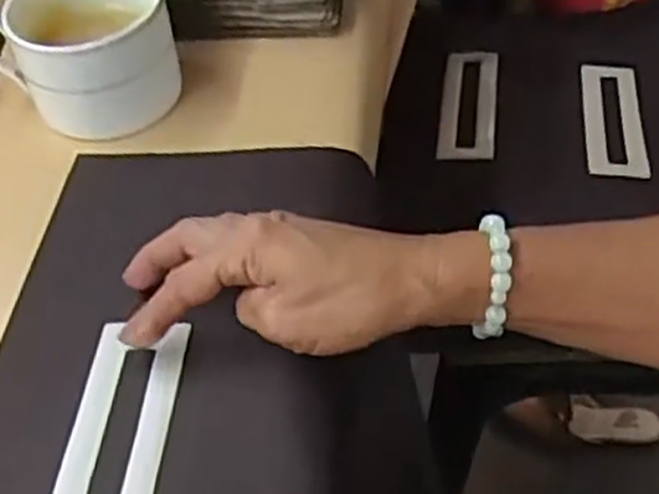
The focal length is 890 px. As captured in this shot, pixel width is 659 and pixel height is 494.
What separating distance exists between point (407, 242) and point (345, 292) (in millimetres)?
36

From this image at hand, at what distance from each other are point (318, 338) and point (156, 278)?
0.099m

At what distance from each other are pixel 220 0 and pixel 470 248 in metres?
0.265

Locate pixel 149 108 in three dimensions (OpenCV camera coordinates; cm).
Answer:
(-10.1, -7.6, 50.7)

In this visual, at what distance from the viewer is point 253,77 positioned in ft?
1.814

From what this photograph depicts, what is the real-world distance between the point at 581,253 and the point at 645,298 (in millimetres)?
30

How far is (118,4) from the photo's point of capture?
52.3cm

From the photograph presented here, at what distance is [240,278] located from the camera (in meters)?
0.362

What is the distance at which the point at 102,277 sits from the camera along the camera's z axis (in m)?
0.578

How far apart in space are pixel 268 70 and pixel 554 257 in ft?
0.889

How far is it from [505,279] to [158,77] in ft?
0.814

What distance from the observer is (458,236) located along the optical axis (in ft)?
1.189

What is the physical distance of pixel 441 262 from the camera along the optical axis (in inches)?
13.57

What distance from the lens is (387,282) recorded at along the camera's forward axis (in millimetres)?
339

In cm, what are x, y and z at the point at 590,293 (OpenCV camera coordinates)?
(10.0, 1.8, 34.2)

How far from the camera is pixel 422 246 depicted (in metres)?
0.355

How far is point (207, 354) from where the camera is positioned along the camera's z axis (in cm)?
39.9

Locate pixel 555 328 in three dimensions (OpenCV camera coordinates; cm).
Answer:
(9.0, 3.3, 35.4)

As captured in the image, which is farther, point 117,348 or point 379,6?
point 379,6
